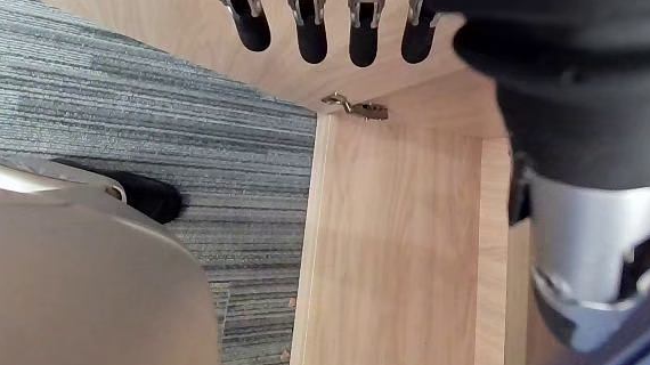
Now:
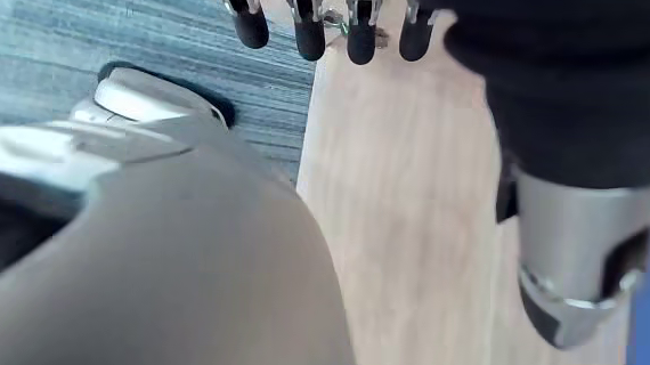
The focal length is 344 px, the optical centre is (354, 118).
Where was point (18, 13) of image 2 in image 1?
[24, 106]
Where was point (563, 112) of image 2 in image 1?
on the gripper
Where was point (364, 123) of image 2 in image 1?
[366, 183]
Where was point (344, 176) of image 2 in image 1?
[351, 236]
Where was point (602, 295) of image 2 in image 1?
on the gripper
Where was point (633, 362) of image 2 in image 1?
out of view
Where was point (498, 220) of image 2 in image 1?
on the gripper
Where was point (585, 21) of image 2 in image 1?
on the gripper
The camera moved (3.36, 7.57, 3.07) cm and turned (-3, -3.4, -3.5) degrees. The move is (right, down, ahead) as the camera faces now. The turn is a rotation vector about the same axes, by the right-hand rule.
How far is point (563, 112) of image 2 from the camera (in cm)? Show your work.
Same point in image 1: it moves with the camera, so can't triangulate
Estimated depth ≈ 4.3 cm
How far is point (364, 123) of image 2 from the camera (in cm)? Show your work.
Same point in image 1: (366, 183)
Lens distortion: small
Corrected for the turn = (366, 183) rotated by (3, 3.4, 3.5) degrees = (383, 166)
Disparity in y = 166 - 123 = 43 px
Pixels from centre = 166 - 118 = 48 px
Depth = (focal length · move down - pixels from centre · move ahead) / disparity = (344 · 7.57 - 48 · 3.07) / 43 = (2604.08 - 147.36) / 43 = 2456.72 / 43 = 57.1 cm
